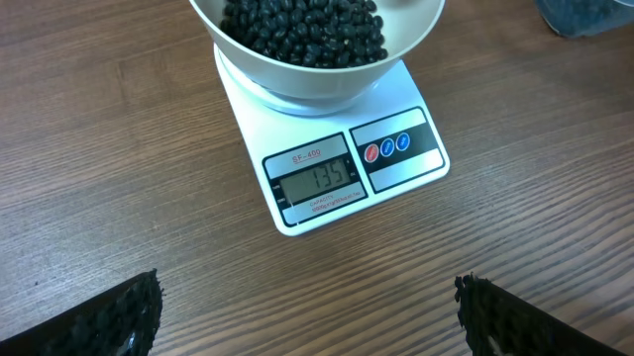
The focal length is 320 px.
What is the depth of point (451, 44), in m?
0.320
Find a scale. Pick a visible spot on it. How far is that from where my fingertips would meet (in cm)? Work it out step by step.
Where the fingertips would meet: at (314, 292), depth ≈ 9.5 cm
Scale: at (344, 152), depth ≈ 25.2 cm
Forward = object depth − fingertip depth = 25.2 − 9.5 = 15.7 cm
Right of the fingertips ≈ 2.1 cm
Down from the fingertips ≈ -5.4 cm
Straight-line distance = √(forward² + right² + down²) = √(15.7² + 2.1² + (-5.4)²) = 16.7 cm
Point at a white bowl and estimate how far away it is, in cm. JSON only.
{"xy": [410, 16], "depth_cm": 23.4}
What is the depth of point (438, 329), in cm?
24.4
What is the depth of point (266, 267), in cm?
24.2
